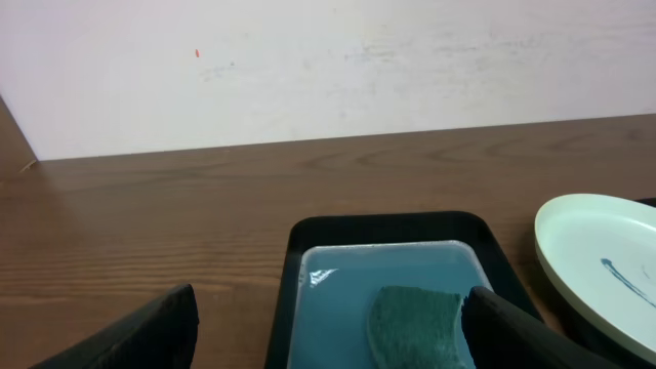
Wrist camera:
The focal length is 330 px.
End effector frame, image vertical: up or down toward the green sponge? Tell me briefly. Nudge it down.
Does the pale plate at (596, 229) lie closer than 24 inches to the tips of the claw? Yes
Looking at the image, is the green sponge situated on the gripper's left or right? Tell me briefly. Right!
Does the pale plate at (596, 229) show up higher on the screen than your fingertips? Yes.
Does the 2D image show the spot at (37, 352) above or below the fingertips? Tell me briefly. In the 2D image, the spot at (37, 352) is below the fingertips.
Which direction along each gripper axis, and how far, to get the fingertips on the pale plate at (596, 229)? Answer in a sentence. The gripper should go 9.9 inches right, 4.1 inches down and 7.6 inches forward.
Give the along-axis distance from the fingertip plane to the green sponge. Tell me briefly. Around 4.0 inches to go.
